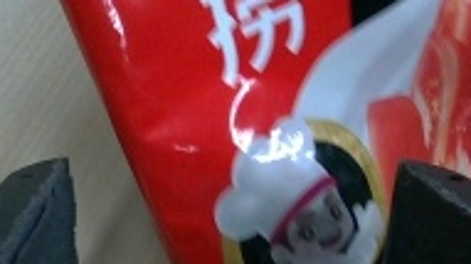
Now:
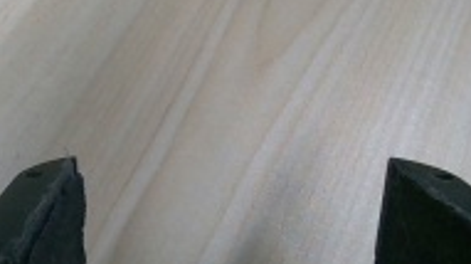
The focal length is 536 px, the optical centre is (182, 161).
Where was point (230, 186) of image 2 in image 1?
out of view
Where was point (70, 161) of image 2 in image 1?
on the gripper
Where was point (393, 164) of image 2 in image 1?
on the gripper
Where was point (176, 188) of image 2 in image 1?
out of view
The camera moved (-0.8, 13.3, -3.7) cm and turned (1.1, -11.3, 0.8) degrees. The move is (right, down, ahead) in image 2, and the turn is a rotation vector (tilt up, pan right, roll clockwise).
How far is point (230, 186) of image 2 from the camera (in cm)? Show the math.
Match in image 1: out of view, so can't triangulate
Depth by eye ≈ 13.7 cm
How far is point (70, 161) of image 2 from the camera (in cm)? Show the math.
Match in image 1: it moves with the camera, so can't triangulate
Depth by eye ≈ 9.6 cm
